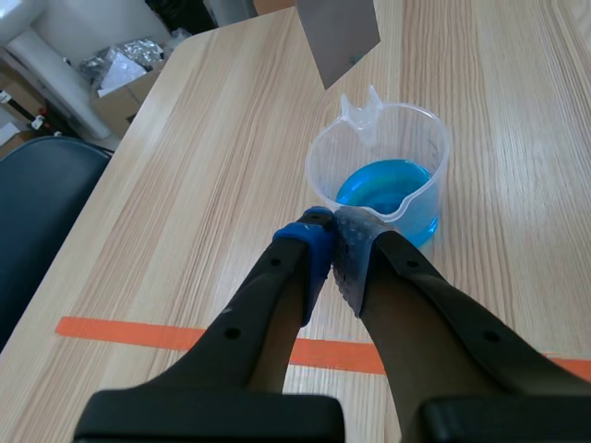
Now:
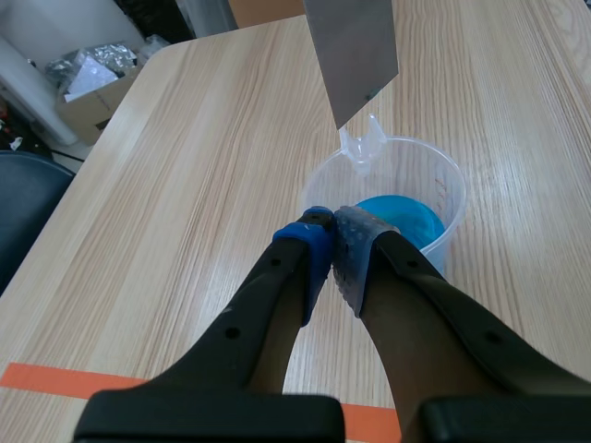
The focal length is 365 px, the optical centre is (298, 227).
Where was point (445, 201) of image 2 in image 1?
[437, 160]
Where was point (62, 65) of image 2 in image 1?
[94, 62]
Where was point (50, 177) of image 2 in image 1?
[91, 160]
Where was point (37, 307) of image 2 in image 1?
[83, 270]
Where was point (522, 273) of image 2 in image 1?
[512, 227]
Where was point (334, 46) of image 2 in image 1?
[320, 18]
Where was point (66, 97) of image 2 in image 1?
[100, 92]
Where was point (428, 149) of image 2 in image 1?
[419, 112]
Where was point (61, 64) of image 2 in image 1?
[94, 61]
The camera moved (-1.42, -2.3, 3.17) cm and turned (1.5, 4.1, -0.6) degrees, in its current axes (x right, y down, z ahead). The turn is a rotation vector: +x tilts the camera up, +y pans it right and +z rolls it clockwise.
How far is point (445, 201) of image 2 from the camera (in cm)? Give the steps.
Match in image 1: (437, 160)
Lens distortion: small
With the camera's turn undone = (437, 160) rotated by (-1.5, -4.1, 0.6) degrees = (408, 173)
Shift in x = 408 − 445 = -37 px
Pixels from centre = 408 − 298 = 110 px
Depth = (focal length × move right − pixels from centre × move ahead) / shift = (365 × (-1.42) − 110 × 3.17) / (-37) = (-518.3 − 348.7) / (-37) = -867 / (-37) = 23.4 cm
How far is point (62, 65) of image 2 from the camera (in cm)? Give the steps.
Match in image 1: (94, 62)
Lens distortion: small
With the camera's turn undone = (94, 62) rotated by (-1.5, -4.1, 0.6) degrees = (63, 64)
Shift in x = 63 − 62 = 1 px, too small to triangulate
Depth by eye ≈ 195.6 cm
